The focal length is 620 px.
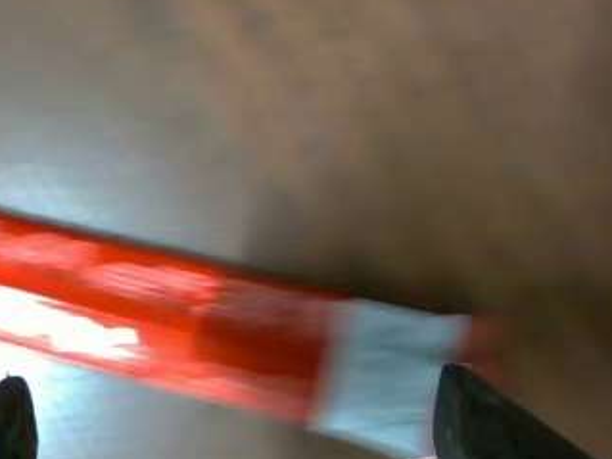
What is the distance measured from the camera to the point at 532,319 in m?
0.15

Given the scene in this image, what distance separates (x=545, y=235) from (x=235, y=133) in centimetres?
7.4

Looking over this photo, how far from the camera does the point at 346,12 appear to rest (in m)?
0.14

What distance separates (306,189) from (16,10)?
0.08 metres

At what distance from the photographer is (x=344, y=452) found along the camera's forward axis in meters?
0.15

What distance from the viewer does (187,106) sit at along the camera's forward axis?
14.3cm

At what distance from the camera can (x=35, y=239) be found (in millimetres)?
142

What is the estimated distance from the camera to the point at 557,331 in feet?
0.49

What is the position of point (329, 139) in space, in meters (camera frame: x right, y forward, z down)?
(0.005, 0.145, -0.021)

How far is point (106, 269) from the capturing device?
0.470 ft

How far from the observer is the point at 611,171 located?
5.80 inches

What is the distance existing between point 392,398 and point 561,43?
8.8 cm

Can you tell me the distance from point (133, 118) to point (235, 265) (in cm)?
4.2

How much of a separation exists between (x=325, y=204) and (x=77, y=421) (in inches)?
3.09

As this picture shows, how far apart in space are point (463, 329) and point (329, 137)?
53 millimetres

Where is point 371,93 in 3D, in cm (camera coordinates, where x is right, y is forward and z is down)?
(1.4, 14.5, -3.1)

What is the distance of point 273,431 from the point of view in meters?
0.15

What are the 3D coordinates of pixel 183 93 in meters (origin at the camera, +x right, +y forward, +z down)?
(-0.029, 0.143, -0.032)
